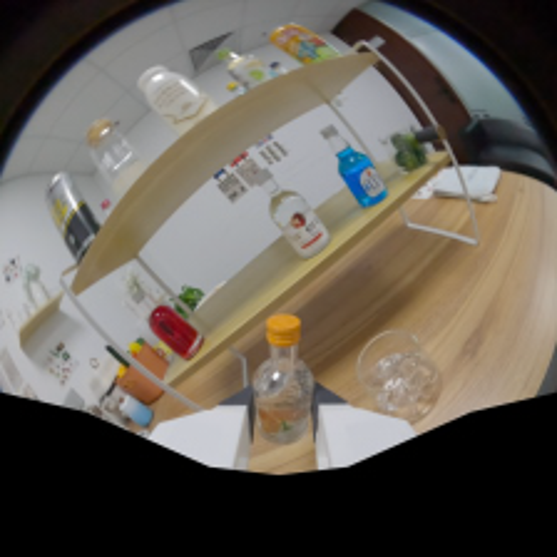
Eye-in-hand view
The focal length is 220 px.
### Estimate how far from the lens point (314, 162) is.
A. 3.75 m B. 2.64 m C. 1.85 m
C. 1.85 m

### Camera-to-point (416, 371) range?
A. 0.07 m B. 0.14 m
B. 0.14 m

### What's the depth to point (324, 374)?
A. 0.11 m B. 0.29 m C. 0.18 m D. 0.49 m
B. 0.29 m

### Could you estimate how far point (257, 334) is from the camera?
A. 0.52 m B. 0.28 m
A. 0.52 m

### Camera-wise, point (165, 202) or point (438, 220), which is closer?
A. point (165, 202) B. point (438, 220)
A. point (165, 202)

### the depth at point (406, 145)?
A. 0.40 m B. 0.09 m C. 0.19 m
C. 0.19 m

